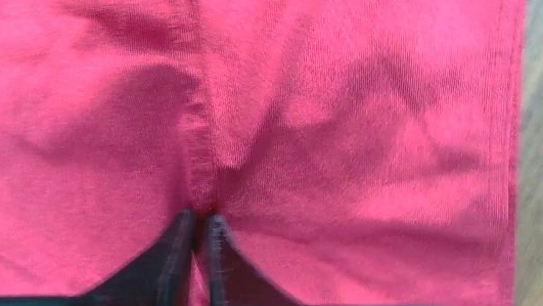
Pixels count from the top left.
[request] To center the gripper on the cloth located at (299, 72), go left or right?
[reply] right
